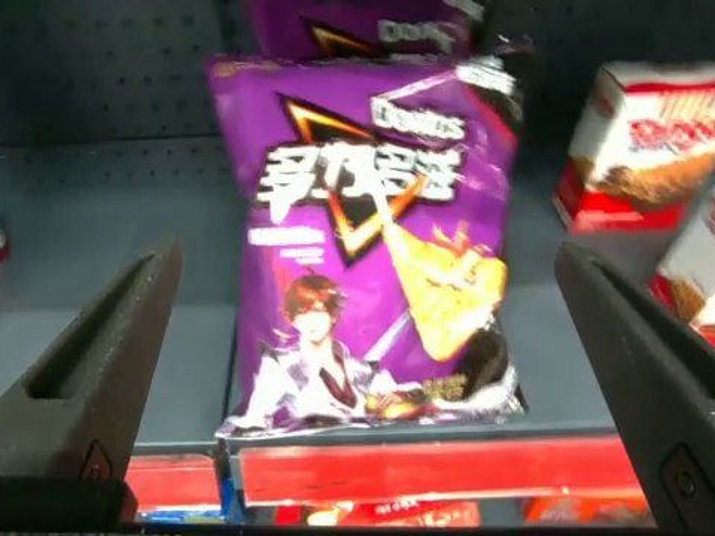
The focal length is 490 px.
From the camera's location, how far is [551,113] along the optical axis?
48.2cm

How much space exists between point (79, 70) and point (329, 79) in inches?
11.07

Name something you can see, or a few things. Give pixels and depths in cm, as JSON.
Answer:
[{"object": "purple chip bag", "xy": [370, 255], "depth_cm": 28.0}]

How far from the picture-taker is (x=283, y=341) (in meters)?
0.287

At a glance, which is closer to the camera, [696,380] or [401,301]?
[696,380]

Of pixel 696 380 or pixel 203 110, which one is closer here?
pixel 696 380

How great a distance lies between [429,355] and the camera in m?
0.292

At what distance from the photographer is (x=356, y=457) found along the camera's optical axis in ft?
1.079

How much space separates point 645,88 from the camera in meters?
0.368

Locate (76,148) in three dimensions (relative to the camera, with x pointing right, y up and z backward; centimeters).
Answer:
(-28.1, 12.0, -47.8)

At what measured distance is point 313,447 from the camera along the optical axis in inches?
12.53

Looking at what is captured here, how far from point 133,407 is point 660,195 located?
1.545ft

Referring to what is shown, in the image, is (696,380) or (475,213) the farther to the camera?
(475,213)

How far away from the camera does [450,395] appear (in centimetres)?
30.4

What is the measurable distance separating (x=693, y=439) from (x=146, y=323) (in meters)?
0.098

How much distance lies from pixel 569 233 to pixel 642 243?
62mm

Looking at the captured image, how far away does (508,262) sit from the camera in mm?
451

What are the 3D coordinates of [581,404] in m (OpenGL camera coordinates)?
(0.157, -0.096, -0.351)
